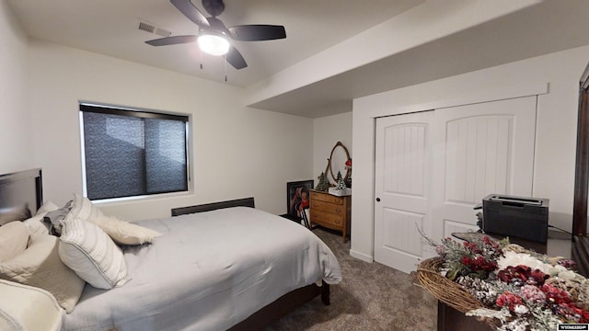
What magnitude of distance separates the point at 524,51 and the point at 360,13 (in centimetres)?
129

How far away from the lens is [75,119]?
7.66ft

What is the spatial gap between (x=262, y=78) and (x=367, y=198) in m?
2.19

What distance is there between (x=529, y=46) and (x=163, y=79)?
360cm

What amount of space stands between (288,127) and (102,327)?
11.6 ft

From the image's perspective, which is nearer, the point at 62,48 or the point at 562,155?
the point at 562,155

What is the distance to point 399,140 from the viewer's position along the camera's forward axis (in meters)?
2.69

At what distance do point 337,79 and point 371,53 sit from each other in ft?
1.55

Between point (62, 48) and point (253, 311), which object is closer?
point (253, 311)

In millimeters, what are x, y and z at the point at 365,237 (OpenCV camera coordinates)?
(960, 972, 3010)

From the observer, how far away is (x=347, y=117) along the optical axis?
159 inches

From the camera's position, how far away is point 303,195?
14.2 feet

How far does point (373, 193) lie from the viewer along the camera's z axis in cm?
296

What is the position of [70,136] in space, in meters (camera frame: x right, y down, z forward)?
(-2.32, -0.30, 2.31)

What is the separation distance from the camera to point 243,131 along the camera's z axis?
11.8ft

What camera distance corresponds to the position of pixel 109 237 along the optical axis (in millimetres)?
1485

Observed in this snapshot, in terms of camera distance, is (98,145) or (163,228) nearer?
(163,228)

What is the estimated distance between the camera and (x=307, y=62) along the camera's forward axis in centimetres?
247

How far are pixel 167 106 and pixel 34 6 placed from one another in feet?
4.34

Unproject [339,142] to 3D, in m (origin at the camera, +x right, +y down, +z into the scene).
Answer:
(0.82, -0.42, 4.12)

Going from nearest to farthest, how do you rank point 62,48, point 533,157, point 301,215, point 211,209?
point 533,157 < point 62,48 < point 211,209 < point 301,215

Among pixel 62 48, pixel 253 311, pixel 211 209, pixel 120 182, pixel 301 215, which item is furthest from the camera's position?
pixel 301 215

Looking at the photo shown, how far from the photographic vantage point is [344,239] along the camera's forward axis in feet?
11.5
